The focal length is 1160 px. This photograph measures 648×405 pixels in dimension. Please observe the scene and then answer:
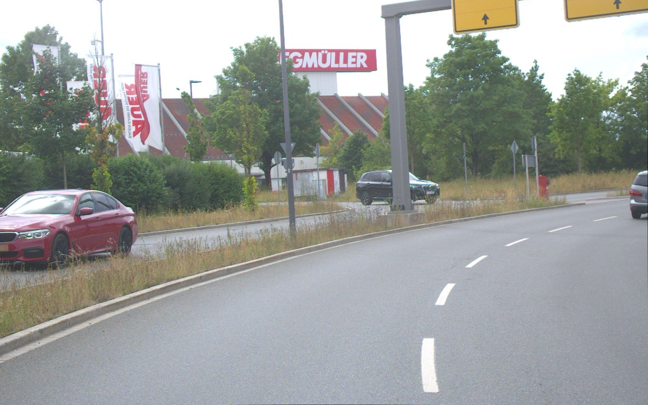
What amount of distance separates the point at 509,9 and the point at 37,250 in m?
17.1

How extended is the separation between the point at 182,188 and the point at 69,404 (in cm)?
4186

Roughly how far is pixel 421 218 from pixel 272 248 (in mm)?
11840

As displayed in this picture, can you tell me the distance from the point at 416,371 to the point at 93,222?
557 inches

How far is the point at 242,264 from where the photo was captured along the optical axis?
20086 mm

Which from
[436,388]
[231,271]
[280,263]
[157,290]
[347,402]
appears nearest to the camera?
[347,402]

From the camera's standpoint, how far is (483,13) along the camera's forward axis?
33845mm

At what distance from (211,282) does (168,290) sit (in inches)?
78.5

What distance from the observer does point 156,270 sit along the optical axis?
689 inches

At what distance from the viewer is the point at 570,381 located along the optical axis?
905 centimetres

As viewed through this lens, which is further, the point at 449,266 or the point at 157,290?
the point at 449,266

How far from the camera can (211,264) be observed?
19872 millimetres

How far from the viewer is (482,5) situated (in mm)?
33863

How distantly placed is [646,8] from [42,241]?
60.8 feet

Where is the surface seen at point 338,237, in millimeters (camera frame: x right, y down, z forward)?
(384, 921, 27623)

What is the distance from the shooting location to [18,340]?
10574mm

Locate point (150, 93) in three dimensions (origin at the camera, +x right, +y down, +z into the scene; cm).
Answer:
(-885, -537, 5958)

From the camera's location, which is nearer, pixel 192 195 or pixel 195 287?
pixel 195 287

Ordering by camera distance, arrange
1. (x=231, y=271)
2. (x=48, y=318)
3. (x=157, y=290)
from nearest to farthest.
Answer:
(x=48, y=318) < (x=157, y=290) < (x=231, y=271)

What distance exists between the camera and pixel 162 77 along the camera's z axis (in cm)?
5577

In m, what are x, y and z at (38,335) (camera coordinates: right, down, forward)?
(-2.69, 1.29, 10.98)

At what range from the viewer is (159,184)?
47429 millimetres

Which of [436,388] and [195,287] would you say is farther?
[195,287]
